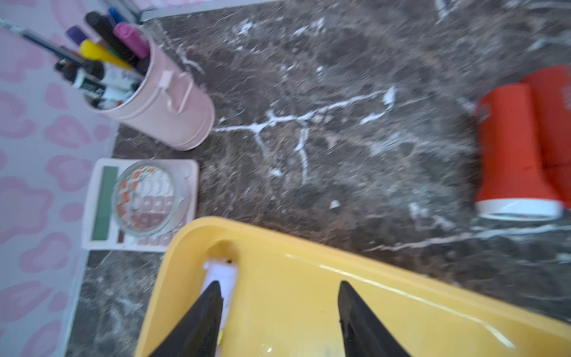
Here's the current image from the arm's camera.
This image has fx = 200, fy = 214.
To grasp the yellow tray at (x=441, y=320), the jaws have to slide right.
The yellow tray lies ahead of the gripper tips, along the gripper axis, by 5.3 centimeters.
